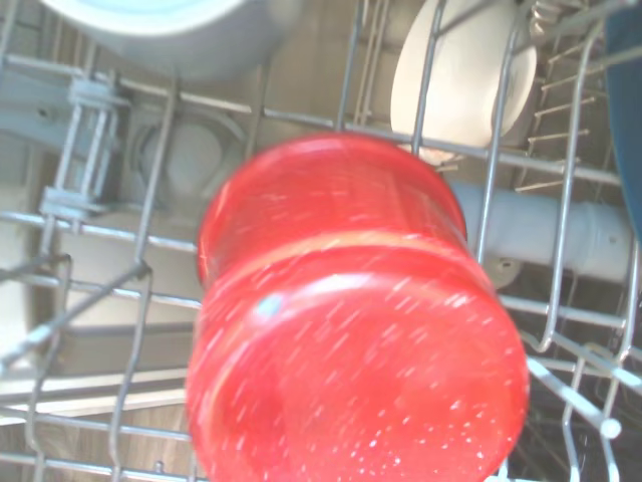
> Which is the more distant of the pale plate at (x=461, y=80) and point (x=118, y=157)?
pale plate at (x=461, y=80)
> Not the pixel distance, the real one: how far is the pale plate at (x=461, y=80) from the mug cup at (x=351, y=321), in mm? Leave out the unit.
385
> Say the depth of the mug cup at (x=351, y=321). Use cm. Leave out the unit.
12
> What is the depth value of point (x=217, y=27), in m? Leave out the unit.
0.15
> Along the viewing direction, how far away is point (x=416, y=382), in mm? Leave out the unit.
130
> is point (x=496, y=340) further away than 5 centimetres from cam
Yes.
